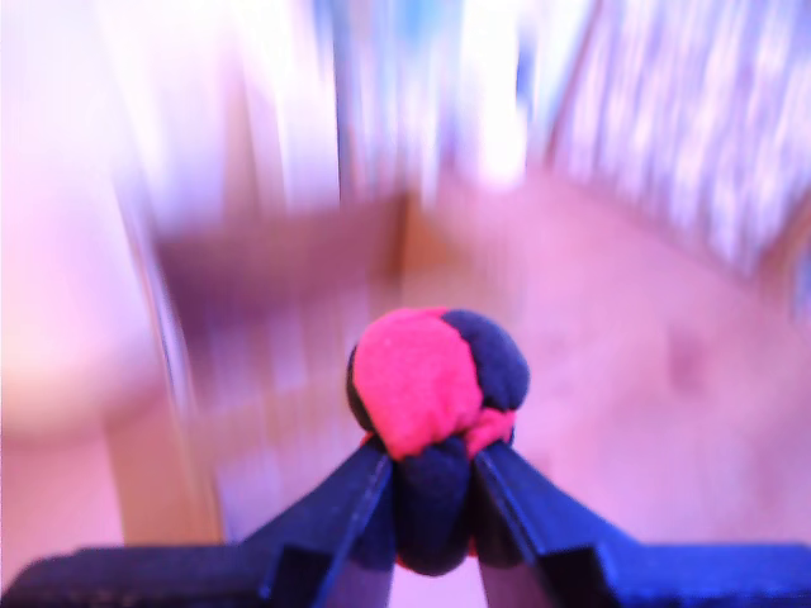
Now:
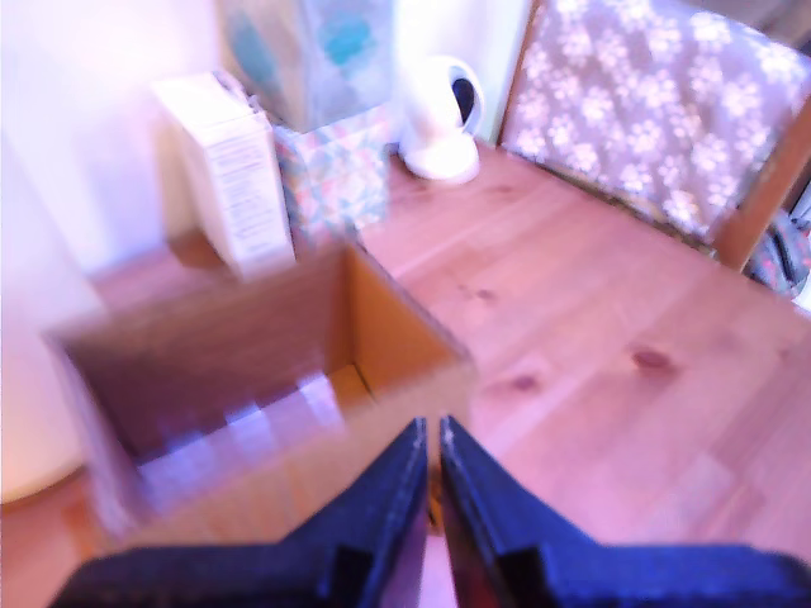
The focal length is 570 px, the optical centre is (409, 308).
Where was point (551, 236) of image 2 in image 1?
[591, 248]
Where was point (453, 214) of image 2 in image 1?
[496, 220]
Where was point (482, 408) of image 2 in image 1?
hidden
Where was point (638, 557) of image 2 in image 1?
on the gripper
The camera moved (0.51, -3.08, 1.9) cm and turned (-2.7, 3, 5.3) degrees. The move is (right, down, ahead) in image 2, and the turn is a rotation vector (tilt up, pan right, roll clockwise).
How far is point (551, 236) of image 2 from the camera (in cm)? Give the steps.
Same point in image 1: (591, 248)
Lens distortion: small
Corrected for the turn = (591, 248) rotated by (2.7, -3, -5.3) degrees = (552, 207)
Shift in y = 207 − 236 = -29 px
Pixels from centre = 207 − 308 = -101 px
Depth = (focal length × move down − pixels from centre × move ahead) / shift = (570 × (-3.08) − (-101) × 1.9) / (-29) = (-1755.6 − (-191.9)) / (-29) = -1563.7 / (-29) = 53.9 cm
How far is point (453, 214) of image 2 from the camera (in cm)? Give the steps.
Same point in image 1: (496, 220)
Lens distortion: small
Corrected for the turn = (496, 220) rotated by (2.7, -3, -5.3) degrees = (457, 187)
Shift in y = 187 − 214 = -27 px
Pixels from centre = 187 − 308 = -121 px
Depth = (focal length × move down − pixels from centre × move ahead) / shift = (570 × (-3.08) − (-121) × 1.9) / (-27) = (-1755.6 − (-229.9)) / (-27) = -1525.7 / (-27) = 56.5 cm
